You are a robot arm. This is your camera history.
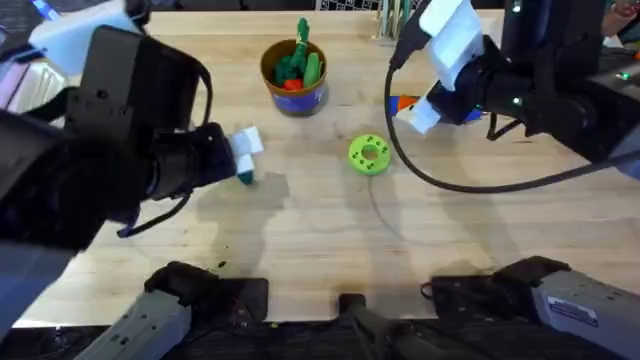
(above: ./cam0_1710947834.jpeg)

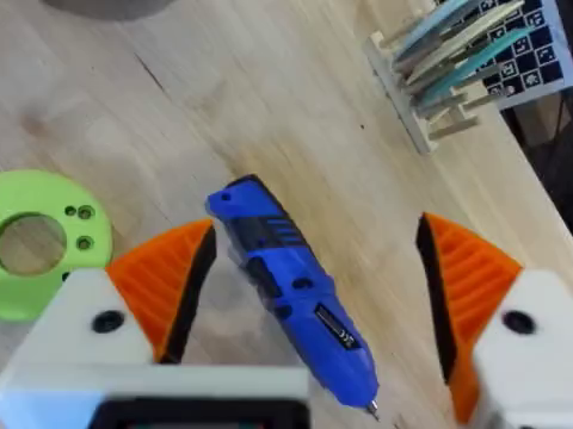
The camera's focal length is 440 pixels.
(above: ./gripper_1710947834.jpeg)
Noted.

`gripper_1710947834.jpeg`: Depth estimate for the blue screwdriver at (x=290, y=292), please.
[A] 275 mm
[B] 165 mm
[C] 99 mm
[A] 275 mm
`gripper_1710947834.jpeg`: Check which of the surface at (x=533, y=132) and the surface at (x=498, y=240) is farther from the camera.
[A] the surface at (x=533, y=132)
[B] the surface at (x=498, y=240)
[A] the surface at (x=533, y=132)
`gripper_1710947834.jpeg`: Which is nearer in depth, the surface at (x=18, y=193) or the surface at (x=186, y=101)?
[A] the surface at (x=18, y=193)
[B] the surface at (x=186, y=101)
[A] the surface at (x=18, y=193)
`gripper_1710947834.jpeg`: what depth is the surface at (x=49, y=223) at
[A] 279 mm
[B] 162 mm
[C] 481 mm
[A] 279 mm
